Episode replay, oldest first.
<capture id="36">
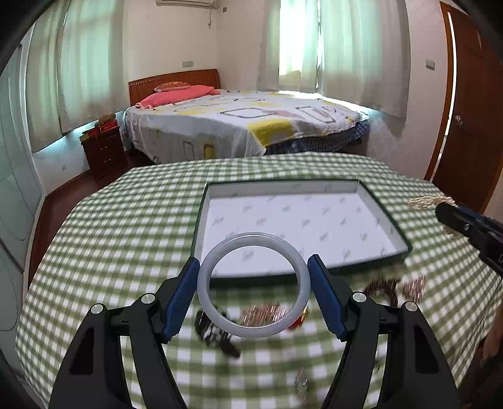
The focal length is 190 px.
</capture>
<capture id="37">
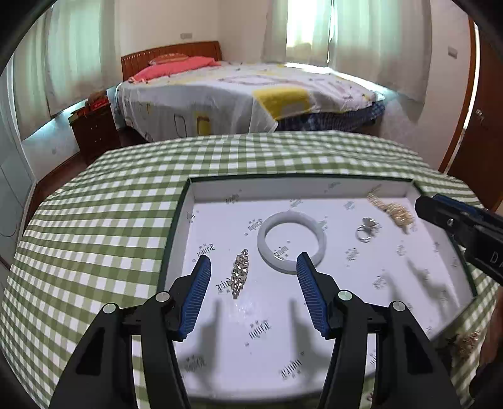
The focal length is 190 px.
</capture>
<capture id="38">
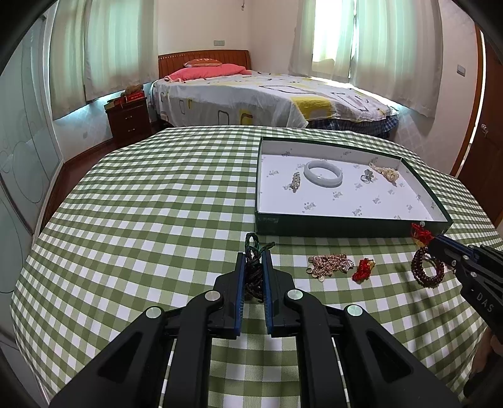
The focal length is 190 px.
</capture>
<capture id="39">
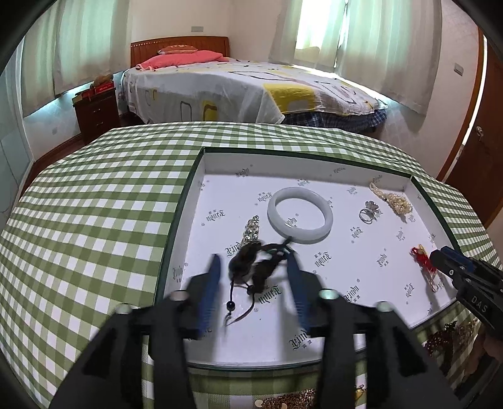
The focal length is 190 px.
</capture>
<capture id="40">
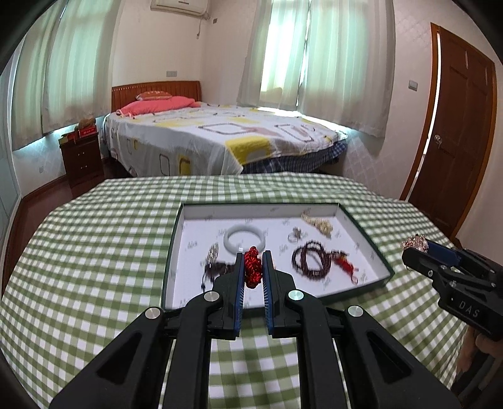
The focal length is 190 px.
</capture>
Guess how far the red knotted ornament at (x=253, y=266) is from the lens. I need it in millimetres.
roughly 114 millimeters

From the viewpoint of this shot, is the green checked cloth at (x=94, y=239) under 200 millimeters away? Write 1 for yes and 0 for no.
0

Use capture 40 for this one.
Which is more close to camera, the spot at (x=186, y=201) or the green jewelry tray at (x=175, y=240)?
the green jewelry tray at (x=175, y=240)

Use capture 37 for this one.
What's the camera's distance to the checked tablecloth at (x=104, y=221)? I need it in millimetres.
roughly 207 millimeters

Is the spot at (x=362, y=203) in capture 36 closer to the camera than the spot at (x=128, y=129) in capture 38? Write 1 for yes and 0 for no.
1

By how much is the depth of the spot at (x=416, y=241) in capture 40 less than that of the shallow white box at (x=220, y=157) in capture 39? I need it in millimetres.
74 millimeters

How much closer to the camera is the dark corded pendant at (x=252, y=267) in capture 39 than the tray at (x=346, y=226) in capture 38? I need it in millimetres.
56 millimeters

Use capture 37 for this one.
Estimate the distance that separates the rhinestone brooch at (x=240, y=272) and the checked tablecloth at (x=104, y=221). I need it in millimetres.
roughly 204 millimeters

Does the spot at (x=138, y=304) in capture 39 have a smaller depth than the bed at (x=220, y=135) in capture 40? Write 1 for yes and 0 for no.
1

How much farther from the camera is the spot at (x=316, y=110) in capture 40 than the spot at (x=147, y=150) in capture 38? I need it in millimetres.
1176 millimeters

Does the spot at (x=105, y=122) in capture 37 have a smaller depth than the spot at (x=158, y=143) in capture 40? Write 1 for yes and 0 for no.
0

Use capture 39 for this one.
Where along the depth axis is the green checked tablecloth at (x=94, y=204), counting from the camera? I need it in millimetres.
roughly 179 millimeters

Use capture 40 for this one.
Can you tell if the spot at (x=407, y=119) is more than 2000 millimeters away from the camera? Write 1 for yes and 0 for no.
0

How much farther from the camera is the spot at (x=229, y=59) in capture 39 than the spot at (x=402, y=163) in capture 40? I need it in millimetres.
436 millimeters

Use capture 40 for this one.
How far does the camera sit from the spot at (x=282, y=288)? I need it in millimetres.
roughly 83 millimeters

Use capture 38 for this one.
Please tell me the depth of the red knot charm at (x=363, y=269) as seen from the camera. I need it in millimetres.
roughly 170 millimeters

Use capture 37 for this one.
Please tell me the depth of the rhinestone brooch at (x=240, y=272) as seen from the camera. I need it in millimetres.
roughly 166 millimeters

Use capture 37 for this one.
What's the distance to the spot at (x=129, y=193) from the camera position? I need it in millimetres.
roughly 247 millimeters

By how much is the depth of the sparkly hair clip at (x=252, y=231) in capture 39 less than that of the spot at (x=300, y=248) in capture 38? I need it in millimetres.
36 millimeters

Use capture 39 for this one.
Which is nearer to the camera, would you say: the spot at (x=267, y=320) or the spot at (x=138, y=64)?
the spot at (x=267, y=320)

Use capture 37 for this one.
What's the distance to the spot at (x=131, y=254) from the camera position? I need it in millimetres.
roughly 177 millimeters

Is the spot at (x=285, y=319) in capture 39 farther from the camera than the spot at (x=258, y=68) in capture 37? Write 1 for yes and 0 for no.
0

